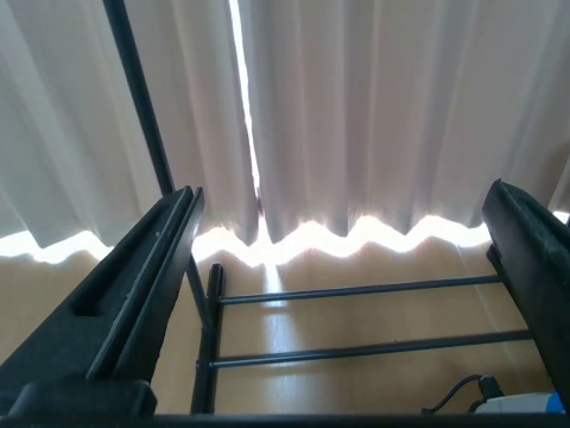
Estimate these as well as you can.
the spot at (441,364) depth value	32.0 inches
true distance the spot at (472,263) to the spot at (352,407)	20.2 inches
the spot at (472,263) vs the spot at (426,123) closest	the spot at (426,123)
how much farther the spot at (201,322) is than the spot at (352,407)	6.8 inches
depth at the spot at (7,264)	44.9 inches
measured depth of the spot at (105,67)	31.4 inches
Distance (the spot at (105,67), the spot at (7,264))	27.1 inches
